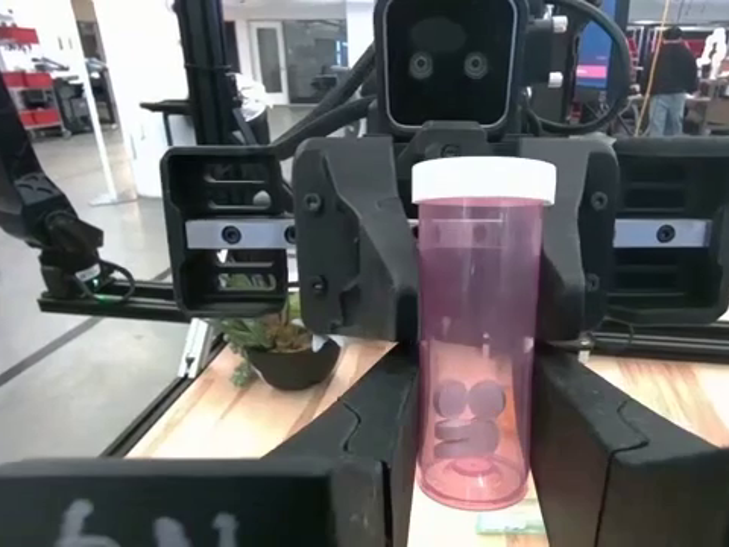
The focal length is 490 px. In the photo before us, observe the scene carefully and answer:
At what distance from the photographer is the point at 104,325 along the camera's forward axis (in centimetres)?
241.1

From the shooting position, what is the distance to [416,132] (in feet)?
0.55

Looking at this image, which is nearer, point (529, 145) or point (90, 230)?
point (529, 145)

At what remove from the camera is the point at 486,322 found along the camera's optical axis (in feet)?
0.28

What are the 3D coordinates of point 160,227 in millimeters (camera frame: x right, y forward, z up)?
(-1428, 3630, 326)

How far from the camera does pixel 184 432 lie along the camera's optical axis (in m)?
0.46

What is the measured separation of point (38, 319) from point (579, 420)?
2.90m

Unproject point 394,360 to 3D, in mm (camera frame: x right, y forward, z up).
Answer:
(6, 92, -16)

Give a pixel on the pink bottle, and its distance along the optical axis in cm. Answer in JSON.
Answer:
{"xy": [474, 350], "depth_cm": 8.7}

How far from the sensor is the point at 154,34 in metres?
3.70

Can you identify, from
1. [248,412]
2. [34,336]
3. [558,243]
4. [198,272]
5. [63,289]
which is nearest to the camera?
[558,243]

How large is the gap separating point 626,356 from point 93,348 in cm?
224.3

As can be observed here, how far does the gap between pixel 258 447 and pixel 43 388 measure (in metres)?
1.91

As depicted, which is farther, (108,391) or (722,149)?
(108,391)

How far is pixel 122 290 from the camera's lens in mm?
700

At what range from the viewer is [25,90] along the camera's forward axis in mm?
4585

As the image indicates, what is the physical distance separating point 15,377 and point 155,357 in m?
0.50

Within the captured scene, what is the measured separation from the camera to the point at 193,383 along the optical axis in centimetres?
53.0
